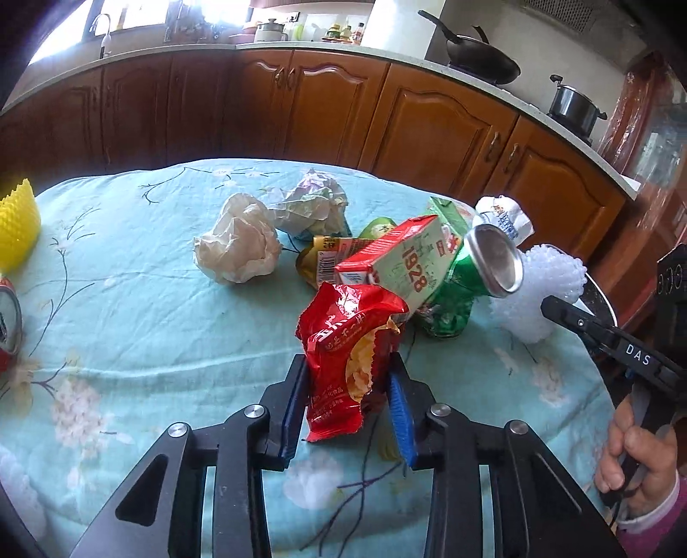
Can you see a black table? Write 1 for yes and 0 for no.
0

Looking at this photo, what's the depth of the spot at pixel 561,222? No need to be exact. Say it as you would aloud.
Sixty-three centimetres

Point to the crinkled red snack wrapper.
350,356

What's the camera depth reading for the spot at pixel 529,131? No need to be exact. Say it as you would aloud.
Fifty-four centimetres

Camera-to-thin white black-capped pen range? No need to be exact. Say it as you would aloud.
Not in this picture

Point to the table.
150,335

